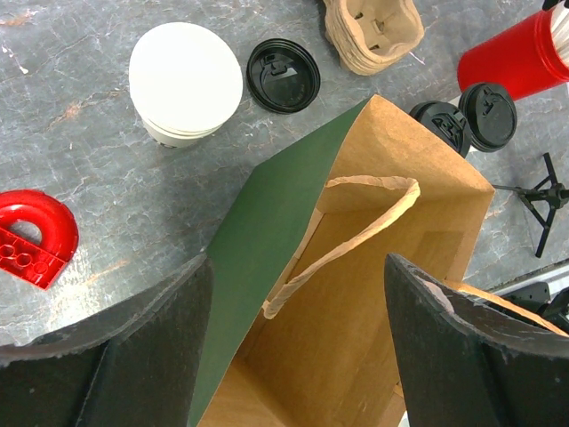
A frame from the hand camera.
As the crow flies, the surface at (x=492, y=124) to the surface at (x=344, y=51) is 206 mm.
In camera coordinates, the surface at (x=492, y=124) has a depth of 466 mm.
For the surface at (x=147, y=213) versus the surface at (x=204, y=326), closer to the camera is the surface at (x=204, y=326).
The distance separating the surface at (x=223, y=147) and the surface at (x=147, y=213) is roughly 118 mm.
